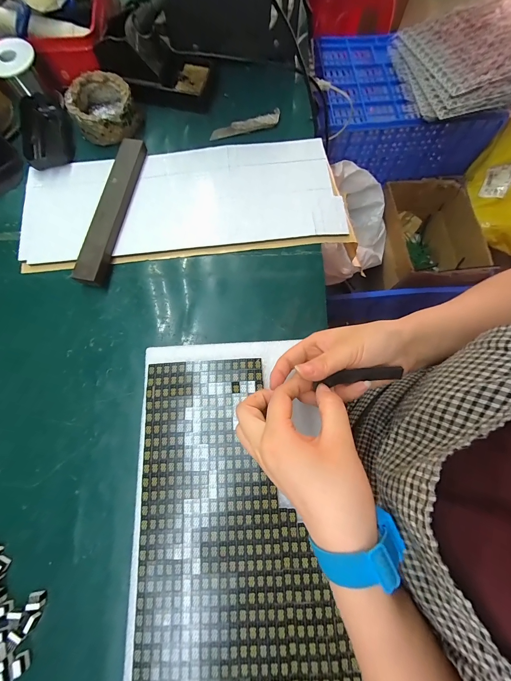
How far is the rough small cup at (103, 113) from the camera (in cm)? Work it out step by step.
Edges: (85, 72), (119, 144)
Real size ~ 10.8 cm
Apparent size = sqrt((119 - 85)**2 + (144 - 72)**2) = 80 px
Focal length ~ 280 px
Depth = focal length * real size / apparent size = 280 * 10.8 / 80 = 37.8 cm
